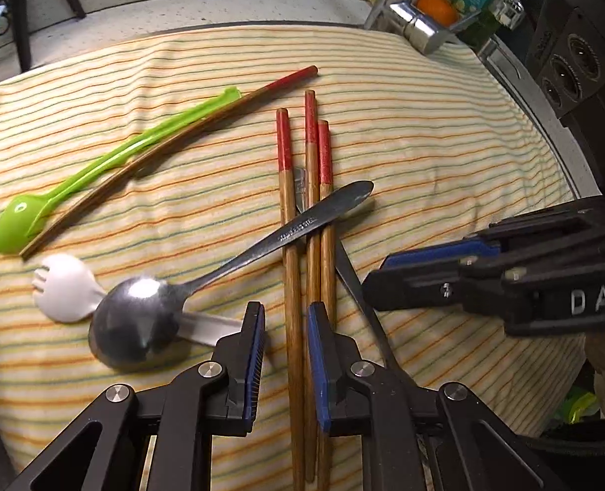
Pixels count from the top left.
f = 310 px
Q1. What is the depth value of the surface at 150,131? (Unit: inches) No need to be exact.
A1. 6

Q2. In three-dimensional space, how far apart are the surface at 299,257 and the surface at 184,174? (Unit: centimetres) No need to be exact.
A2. 7

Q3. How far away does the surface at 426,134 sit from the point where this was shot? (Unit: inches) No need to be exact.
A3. 8

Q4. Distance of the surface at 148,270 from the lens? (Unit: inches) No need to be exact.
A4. 5

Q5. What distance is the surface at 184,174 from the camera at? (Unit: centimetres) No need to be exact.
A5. 15

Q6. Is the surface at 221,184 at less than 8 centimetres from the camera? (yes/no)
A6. No

